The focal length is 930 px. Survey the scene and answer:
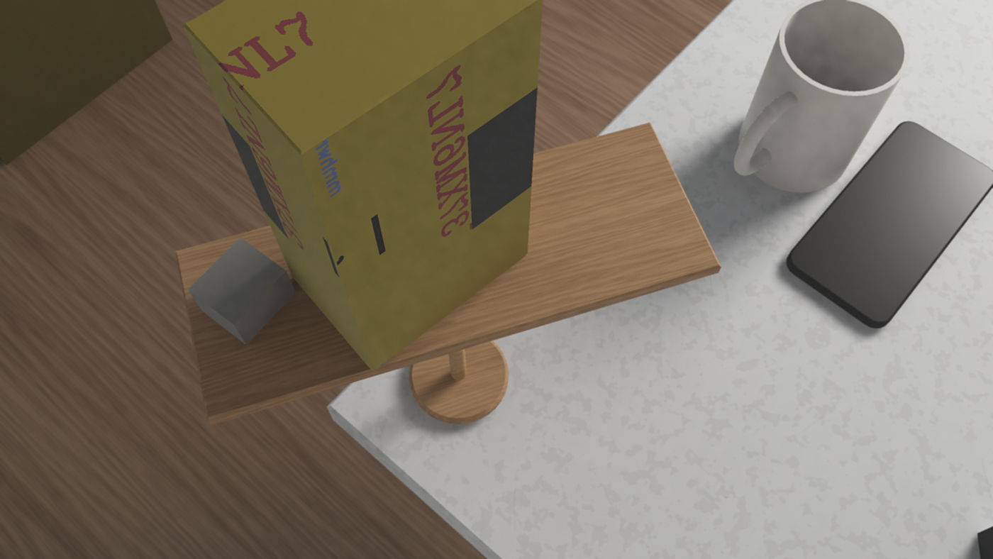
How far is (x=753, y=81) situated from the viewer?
69.6cm

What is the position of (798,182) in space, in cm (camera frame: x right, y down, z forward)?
(20.8, -6.7, 64.1)

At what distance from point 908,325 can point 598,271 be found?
276 millimetres

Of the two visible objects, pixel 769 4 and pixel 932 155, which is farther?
pixel 769 4

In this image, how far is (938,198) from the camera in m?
0.640

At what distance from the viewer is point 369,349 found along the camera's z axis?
0.398 meters

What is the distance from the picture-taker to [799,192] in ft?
2.137

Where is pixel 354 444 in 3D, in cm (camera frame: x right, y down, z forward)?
(-22.0, 25.6, 144.0)

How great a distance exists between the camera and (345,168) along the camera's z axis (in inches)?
11.27

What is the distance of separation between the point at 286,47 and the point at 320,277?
11.6 centimetres

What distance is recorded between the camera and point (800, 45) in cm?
62.5

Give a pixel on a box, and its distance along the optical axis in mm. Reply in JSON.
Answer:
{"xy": [382, 147], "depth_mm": 292}

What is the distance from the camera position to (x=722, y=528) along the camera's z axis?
0.547 m

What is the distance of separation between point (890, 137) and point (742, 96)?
107 mm

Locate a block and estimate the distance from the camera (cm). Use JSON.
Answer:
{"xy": [242, 290], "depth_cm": 41.3}

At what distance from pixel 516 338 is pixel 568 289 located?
168 mm

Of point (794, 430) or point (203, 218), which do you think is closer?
point (794, 430)

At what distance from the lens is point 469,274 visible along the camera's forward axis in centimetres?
41.5
